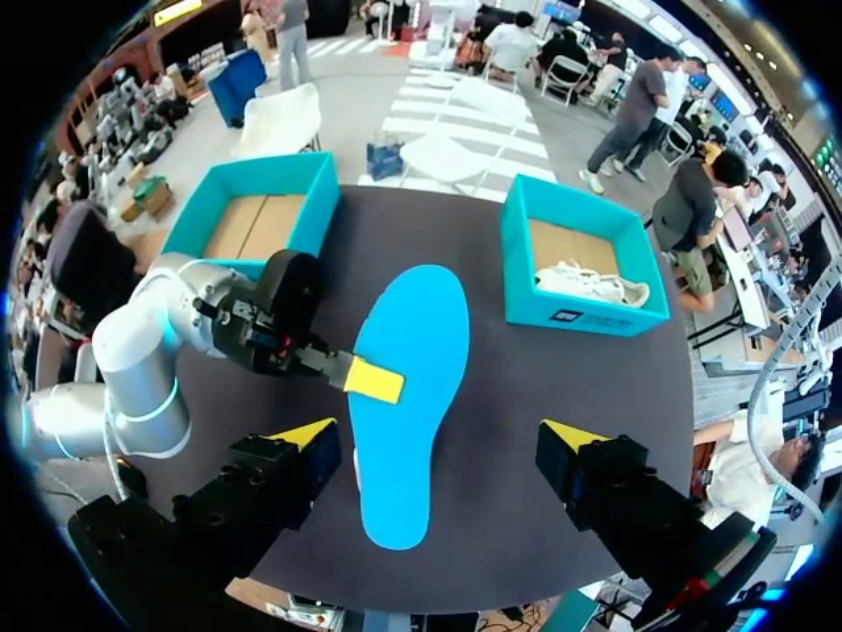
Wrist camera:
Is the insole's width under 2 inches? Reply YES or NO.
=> NO
